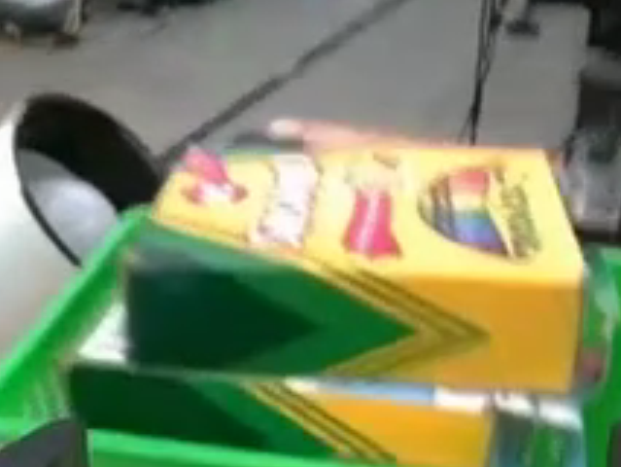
the spot at pixel [4, 68] depth (from camera)	3979 millimeters
pixel of the top box	[362, 229]
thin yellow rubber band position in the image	not in the image
